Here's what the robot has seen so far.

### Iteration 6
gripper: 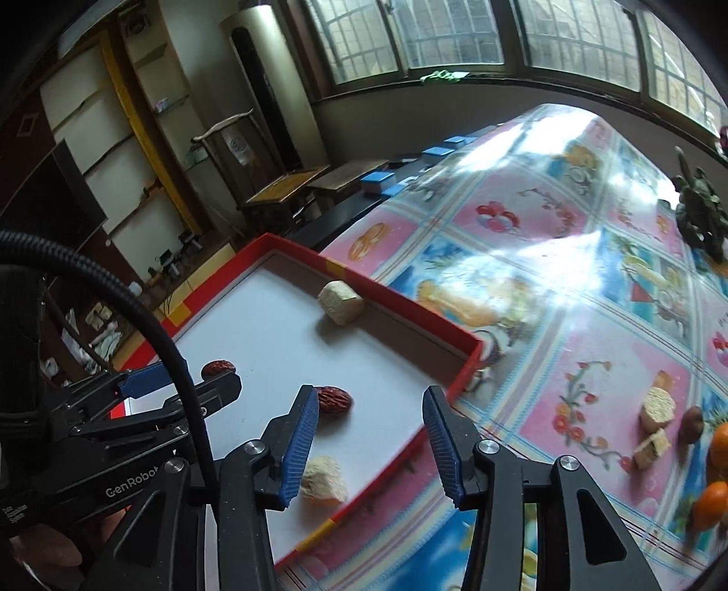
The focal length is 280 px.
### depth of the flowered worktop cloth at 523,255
I'd estimate 22.5 cm.


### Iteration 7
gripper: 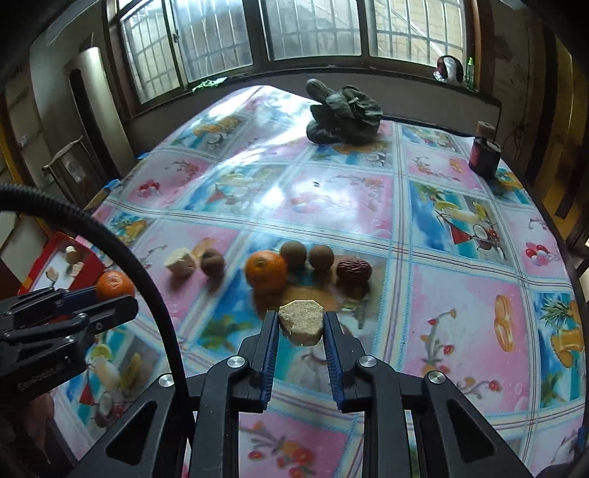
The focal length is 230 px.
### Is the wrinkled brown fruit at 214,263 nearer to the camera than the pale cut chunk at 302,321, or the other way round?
The pale cut chunk is the nearer one.

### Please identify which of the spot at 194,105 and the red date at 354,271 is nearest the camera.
The red date at 354,271 is the nearer one.


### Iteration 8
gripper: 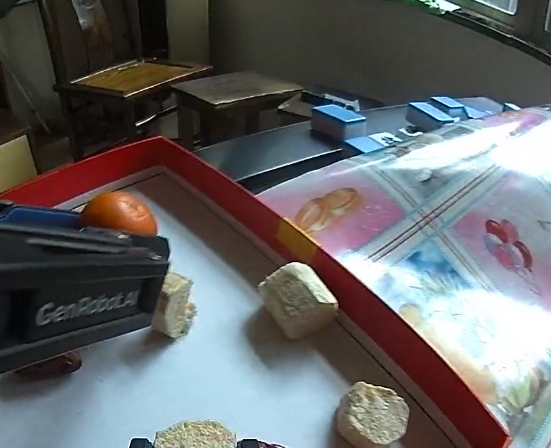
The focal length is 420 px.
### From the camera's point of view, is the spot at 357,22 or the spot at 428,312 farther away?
The spot at 357,22 sits farther back.

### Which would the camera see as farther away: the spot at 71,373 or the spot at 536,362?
The spot at 536,362, I'd say.

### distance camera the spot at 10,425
Maybe 12.3 cm.


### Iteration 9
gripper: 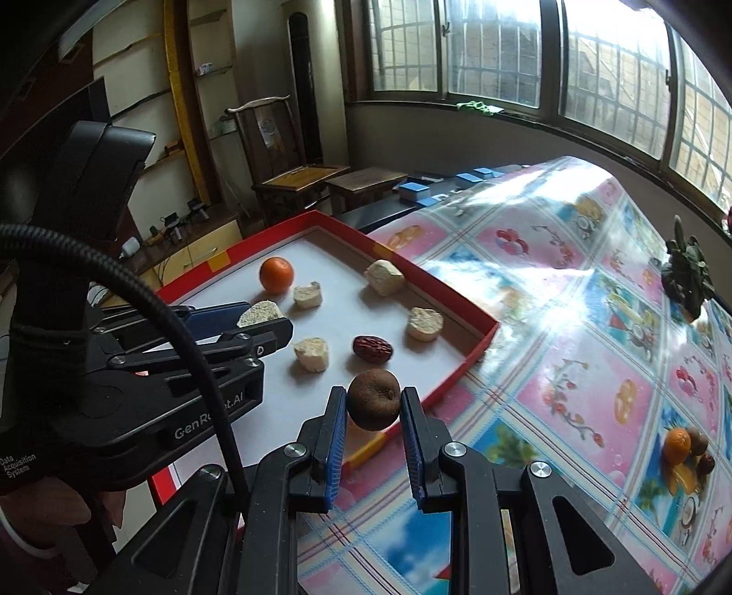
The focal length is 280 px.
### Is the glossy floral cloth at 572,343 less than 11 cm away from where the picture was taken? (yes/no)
no

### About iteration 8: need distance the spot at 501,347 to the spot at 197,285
That's roughly 17.5 cm.

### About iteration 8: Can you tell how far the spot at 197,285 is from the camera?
Its depth is about 19.9 cm.

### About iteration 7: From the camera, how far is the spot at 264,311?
The camera is 16.8 cm from the spot at 264,311.

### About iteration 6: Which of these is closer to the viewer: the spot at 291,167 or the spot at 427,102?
Should be the spot at 427,102.

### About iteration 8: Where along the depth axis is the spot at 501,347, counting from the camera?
Depth: 21.0 cm.

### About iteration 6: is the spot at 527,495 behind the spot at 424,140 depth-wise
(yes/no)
no

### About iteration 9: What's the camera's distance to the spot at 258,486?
Approximately 6.1 cm.

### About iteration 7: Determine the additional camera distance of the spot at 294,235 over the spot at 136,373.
About 9.0 cm.

